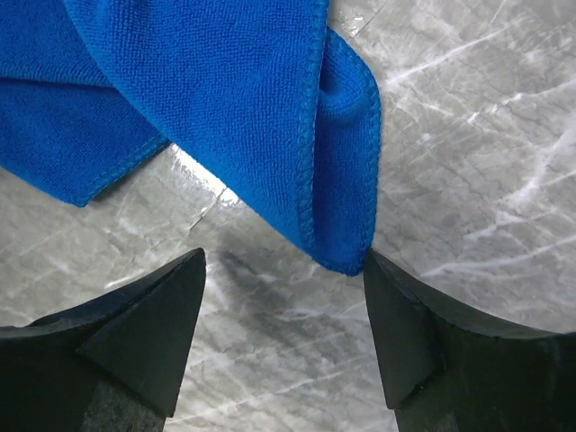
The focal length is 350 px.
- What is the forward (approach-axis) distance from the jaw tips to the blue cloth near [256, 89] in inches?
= 1.2
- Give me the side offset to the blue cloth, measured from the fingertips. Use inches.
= left: 0.3
